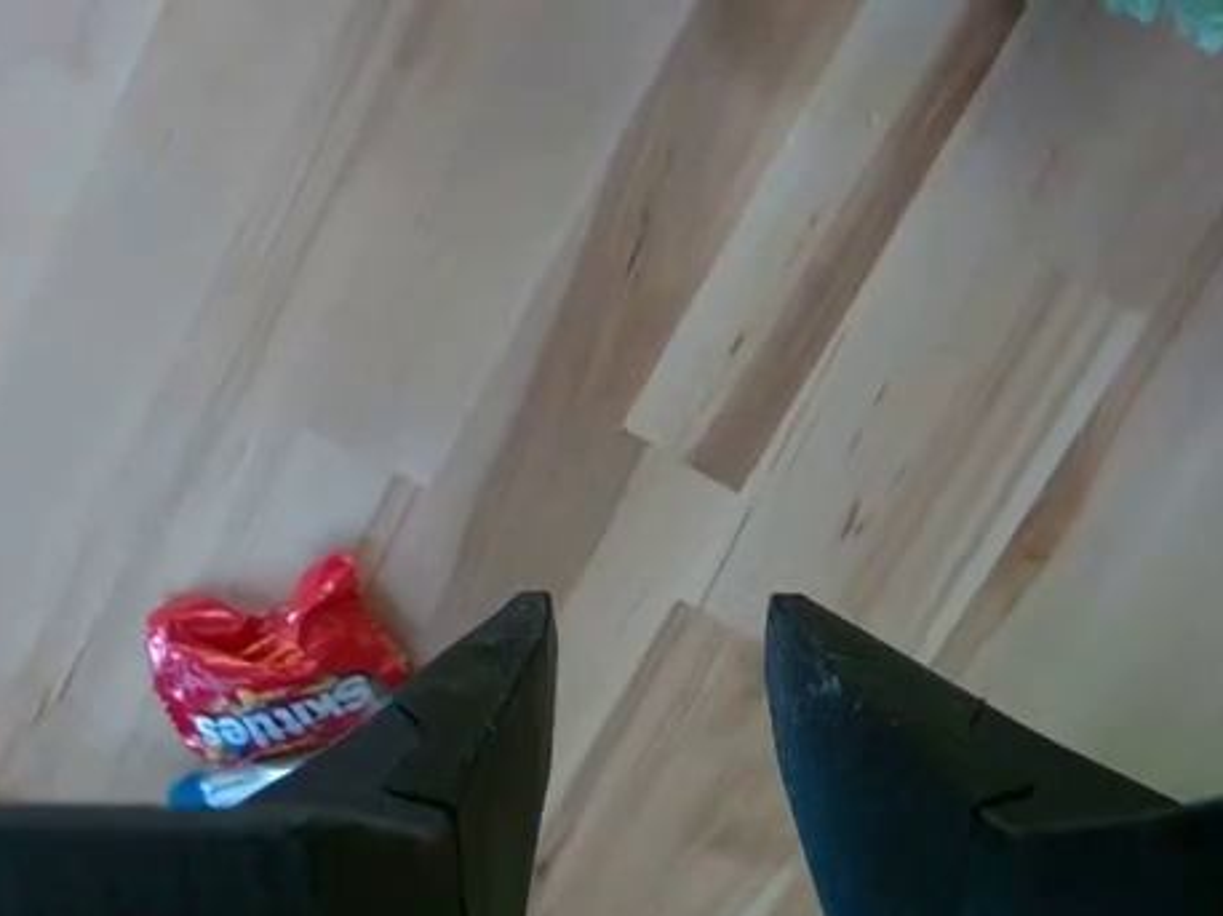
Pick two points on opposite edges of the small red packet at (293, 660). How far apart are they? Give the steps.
Real span ≈ 7.4 cm
Opposite edges: (161, 697), (384, 635)
Span in the image = √((384 − 161)² + (697 − 635)²) = 231 px
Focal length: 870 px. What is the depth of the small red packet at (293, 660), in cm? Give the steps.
Depth = focal length × real span ÷ span in the image = 870 × 7.4 ÷ 231 = 27.9 cm
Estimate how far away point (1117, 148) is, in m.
0.268
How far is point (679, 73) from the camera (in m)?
0.260
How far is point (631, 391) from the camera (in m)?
0.275
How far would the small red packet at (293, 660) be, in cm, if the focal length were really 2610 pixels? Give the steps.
Depth = focal length × real span ÷ span in the image = 2610 × 7.4 ÷ 231 = 83.6 cm
